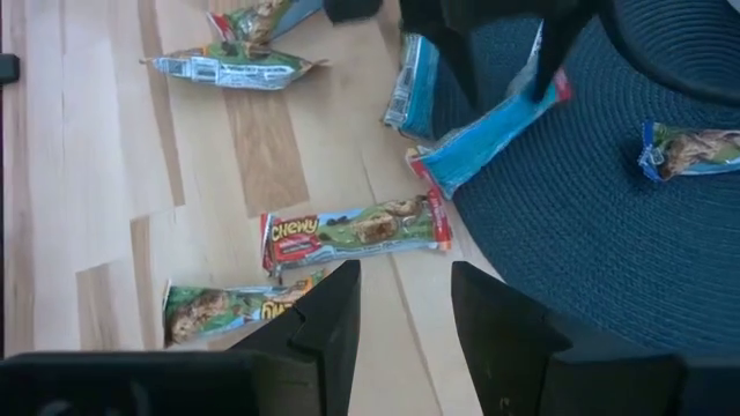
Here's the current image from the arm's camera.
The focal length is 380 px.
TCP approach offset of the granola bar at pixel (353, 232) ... 12.0 cm
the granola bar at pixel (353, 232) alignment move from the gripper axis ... 2.2 cm left, 4.0 cm down
